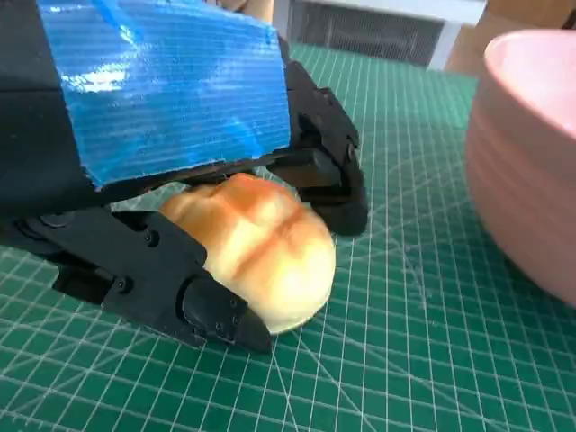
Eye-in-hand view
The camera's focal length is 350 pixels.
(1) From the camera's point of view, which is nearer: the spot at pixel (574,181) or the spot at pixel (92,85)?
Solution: the spot at pixel (92,85)
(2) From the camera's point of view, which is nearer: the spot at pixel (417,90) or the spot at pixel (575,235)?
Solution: the spot at pixel (575,235)
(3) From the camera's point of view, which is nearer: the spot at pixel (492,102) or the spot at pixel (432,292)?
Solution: the spot at pixel (492,102)
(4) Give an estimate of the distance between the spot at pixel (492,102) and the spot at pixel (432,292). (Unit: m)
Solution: 0.094 metres
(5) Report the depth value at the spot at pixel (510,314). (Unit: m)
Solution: 0.176 metres
